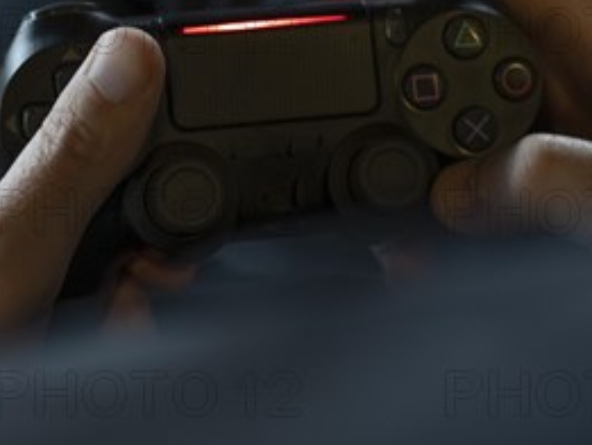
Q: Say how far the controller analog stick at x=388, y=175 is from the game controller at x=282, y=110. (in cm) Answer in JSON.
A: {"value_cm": 3.5}
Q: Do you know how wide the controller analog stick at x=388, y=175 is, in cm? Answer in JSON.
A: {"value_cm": 2.4}
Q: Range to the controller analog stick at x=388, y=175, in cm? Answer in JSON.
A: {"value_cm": 60.9}
